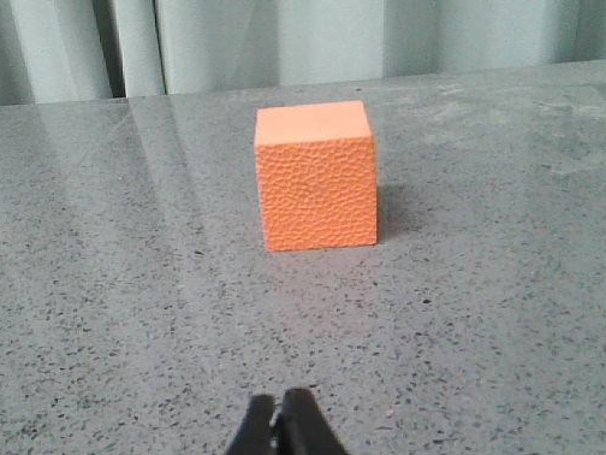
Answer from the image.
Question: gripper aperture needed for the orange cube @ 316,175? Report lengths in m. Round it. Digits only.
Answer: 0.06

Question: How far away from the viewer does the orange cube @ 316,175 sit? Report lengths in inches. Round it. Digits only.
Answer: 12

